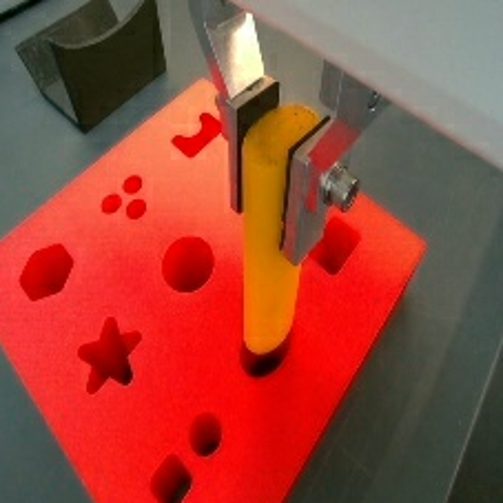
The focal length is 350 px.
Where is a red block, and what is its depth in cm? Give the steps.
Pixel: (125, 333)
Edges: (27, 219), (322, 432)
Size in pixels = √((322 − 27)² + (432 − 219)²) = 364 px
True size ≈ 23.4 cm
Depth = focal length × true size ÷ size in pixels = 350 × 23.4 ÷ 364 = 22.5 cm
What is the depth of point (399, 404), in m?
0.248
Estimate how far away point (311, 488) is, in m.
0.224
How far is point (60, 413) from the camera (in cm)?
19.4
